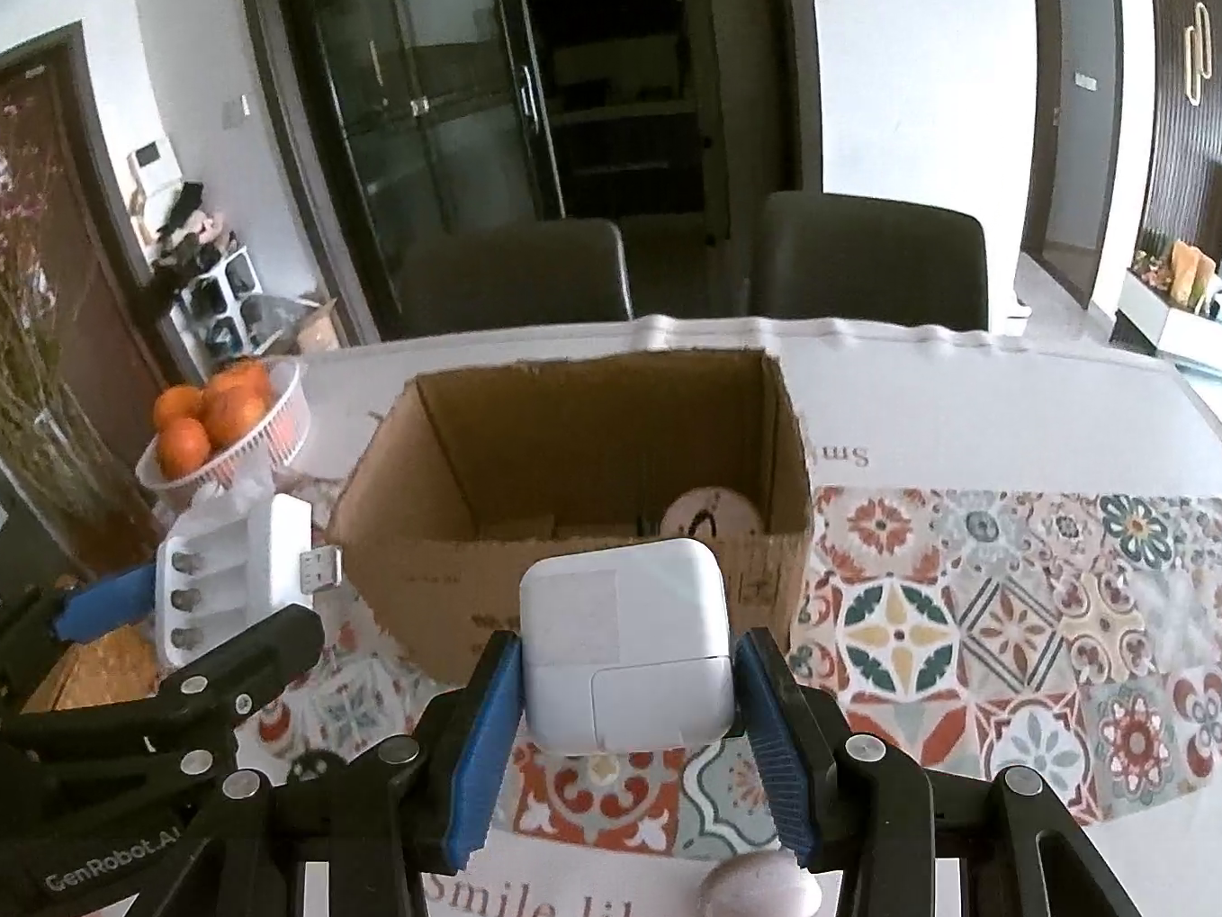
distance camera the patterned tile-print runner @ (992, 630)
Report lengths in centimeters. The distance between the lens and the patterned tile-print runner @ (992, 630) is 31.8 cm.
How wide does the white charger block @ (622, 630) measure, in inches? The span of the white charger block @ (622, 630) from edge to edge is 1.6 in.
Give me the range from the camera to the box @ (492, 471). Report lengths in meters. The distance between the lens and the box @ (492, 471) is 0.397 m.
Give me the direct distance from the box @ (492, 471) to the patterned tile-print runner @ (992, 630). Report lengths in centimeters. In the real scene, the box @ (492, 471) and the patterned tile-print runner @ (992, 630) are separated by 37.7 cm, point to point.
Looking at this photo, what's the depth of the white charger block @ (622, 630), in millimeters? The white charger block @ (622, 630) has a depth from the camera of 106 mm.
